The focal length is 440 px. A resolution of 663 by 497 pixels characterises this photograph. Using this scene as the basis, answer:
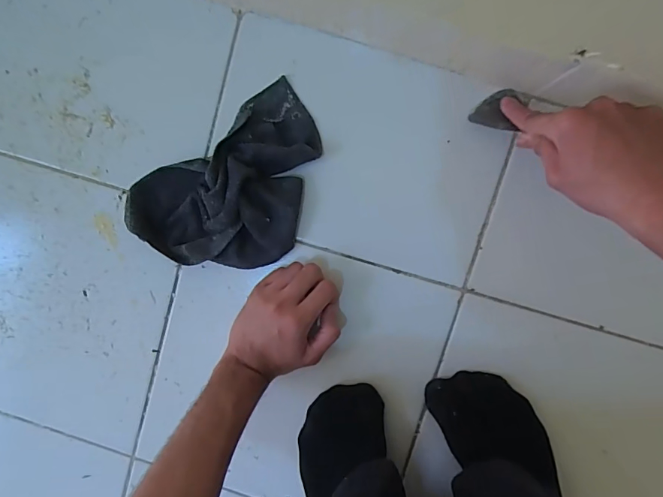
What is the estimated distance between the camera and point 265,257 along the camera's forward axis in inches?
18.26

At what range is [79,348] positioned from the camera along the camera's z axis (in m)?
0.50

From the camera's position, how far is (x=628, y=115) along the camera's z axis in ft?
1.09

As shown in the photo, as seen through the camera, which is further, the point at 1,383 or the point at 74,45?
the point at 1,383

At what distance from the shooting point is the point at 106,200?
47.2cm

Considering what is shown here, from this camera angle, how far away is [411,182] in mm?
458

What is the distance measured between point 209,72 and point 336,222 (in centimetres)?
20.6

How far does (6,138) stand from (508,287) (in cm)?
56.0

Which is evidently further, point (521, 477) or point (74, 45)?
point (74, 45)

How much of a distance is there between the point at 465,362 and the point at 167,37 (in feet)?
1.51

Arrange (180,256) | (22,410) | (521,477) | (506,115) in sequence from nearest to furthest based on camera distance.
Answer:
(521,477) < (506,115) < (180,256) < (22,410)

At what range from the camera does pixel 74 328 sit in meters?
0.49

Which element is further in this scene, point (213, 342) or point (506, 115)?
point (213, 342)

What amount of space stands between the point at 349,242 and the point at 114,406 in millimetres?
334

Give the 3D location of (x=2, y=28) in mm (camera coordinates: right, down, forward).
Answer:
(-352, -235, 456)

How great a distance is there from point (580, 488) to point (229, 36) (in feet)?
1.93

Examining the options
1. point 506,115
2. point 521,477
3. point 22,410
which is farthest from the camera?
point 22,410

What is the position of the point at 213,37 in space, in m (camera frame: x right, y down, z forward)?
(-0.122, -0.218, 0.451)

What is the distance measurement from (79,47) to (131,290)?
0.871 feet

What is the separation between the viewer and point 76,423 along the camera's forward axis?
510mm

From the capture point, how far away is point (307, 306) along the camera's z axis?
1.403 feet

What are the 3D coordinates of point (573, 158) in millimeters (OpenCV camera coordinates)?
(180, -68, 339)

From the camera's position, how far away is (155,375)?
0.49 meters
